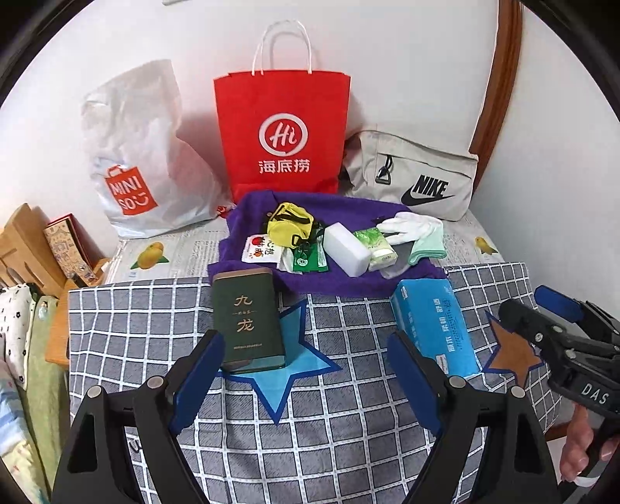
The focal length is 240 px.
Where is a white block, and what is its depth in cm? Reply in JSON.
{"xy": [344, 250], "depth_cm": 35.5}
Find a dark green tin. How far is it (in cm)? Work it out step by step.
Pixel: (248, 321)
Opposite edges: (212, 325), (279, 316)
Apparent size = √((279 − 212)² + (325 − 316)²) = 68 px
Actual size ≈ 7.9 cm
Distance = focal length × actual size ÷ apparent size = 240 × 7.9 ÷ 68 = 27.9 cm
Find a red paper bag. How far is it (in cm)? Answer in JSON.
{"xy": [282, 131], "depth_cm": 36.6}
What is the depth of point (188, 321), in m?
0.307
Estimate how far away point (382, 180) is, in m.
0.447
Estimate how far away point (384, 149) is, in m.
0.425
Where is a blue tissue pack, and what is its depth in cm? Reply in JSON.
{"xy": [433, 330], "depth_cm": 26.6}
